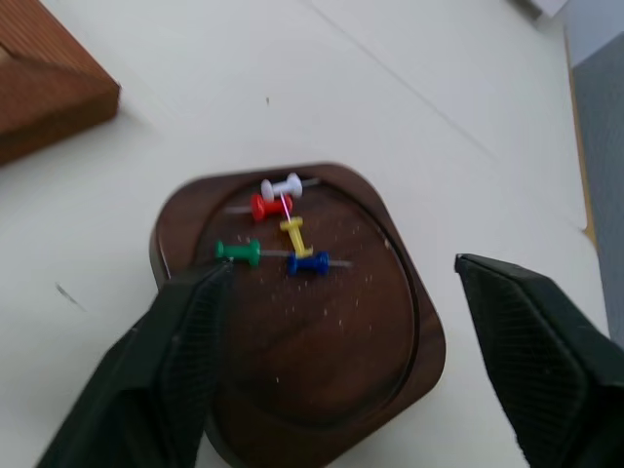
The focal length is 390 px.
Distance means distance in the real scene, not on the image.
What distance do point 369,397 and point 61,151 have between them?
12.6 cm

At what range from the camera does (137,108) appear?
0.453 ft

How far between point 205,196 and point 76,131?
0.046 metres

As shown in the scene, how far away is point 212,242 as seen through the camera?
0.119 metres

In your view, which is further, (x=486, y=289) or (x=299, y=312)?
(x=299, y=312)

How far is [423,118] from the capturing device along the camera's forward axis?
24.2 centimetres

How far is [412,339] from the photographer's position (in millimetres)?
141

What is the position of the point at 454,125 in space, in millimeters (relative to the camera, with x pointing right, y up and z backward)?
(101, 74, -259)

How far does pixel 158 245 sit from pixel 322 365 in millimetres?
63

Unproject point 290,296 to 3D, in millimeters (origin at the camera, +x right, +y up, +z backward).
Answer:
(-5, -21, -125)

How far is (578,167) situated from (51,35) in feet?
1.313

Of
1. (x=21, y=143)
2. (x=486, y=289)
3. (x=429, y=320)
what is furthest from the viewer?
(x=429, y=320)

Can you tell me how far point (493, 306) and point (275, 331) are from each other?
0.063 meters

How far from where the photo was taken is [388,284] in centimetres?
14.8

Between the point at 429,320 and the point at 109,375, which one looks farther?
the point at 429,320

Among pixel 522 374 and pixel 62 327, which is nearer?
pixel 522 374

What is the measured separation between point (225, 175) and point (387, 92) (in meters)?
0.144

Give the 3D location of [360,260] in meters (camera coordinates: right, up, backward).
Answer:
(0.021, -0.011, -0.146)

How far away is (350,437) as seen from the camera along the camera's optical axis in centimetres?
11.7

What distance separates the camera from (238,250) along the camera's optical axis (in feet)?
0.398

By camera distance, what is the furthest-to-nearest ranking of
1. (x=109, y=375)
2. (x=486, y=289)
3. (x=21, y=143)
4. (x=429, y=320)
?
(x=429, y=320), (x=21, y=143), (x=486, y=289), (x=109, y=375)

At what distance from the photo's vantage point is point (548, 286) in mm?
74

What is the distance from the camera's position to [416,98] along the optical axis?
24.8 centimetres
